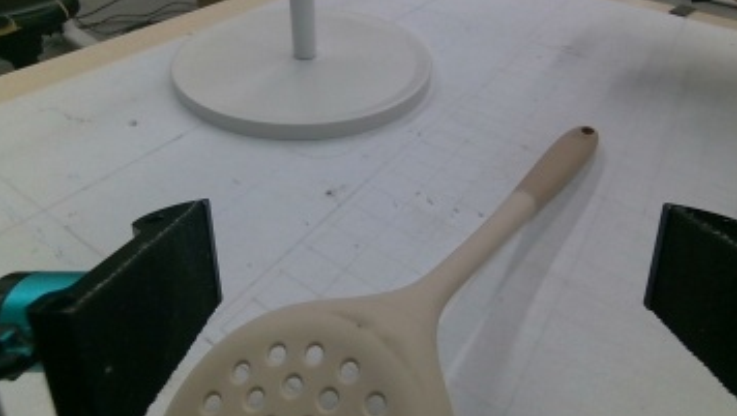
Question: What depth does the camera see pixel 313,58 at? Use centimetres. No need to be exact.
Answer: 37 cm

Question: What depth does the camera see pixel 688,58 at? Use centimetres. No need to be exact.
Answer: 43 cm

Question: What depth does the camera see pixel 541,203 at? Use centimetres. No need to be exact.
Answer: 25 cm

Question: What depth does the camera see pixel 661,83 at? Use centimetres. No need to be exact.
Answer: 39 cm

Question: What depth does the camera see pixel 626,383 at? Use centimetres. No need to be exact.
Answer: 19 cm

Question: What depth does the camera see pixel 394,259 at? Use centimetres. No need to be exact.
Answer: 23 cm

